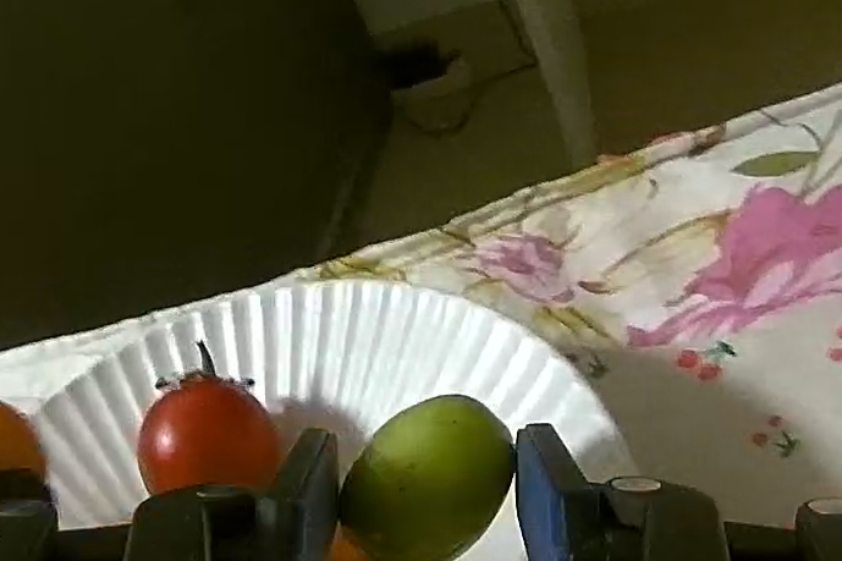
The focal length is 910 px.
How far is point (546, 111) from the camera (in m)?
1.025
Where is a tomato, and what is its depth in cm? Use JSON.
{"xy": [203, 430], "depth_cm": 21.4}
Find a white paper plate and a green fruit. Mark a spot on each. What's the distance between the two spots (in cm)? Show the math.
White paper plate: pixel (340, 353), depth: about 24.5 cm
Green fruit: pixel (428, 485), depth: about 13.3 cm
Gap across the image: about 2.4 cm
Depth gap = 24.5 - 13.3 = 11.2 cm
Distance = sqrt(gap across the image^2 + depth gap^2) = sqrt(2.4^2 + 11.2^2) = 11.5 cm
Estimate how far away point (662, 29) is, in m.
1.068
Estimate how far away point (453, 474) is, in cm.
13.4
